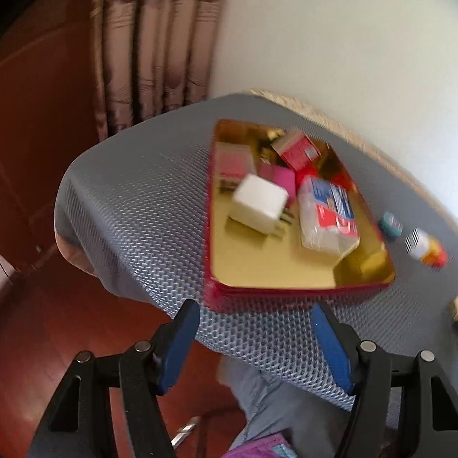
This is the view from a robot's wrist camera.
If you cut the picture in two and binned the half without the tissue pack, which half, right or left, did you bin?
left
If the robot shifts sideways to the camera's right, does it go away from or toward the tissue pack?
toward
